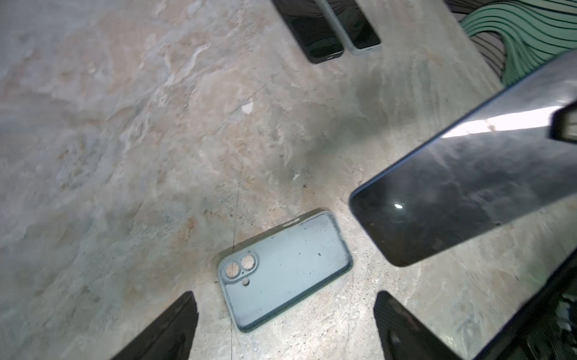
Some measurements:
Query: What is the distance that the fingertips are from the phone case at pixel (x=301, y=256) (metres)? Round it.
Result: 0.15
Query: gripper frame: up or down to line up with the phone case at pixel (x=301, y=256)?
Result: down
